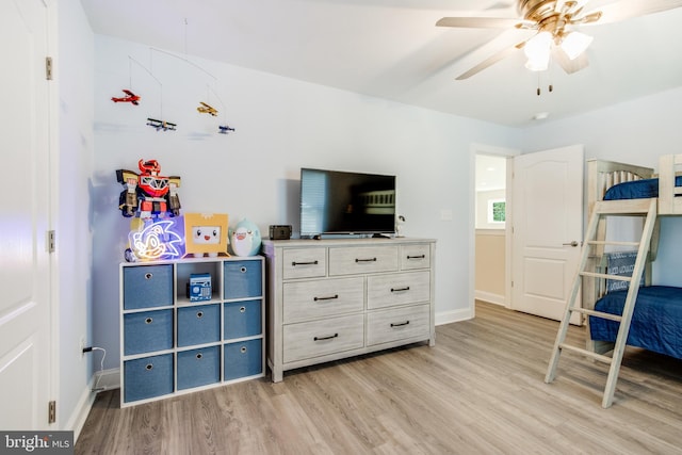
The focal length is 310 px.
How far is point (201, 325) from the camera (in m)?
2.107
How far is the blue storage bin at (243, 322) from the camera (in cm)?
223.8
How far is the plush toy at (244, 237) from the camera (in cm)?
229.3
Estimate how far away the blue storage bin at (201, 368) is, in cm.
211.3
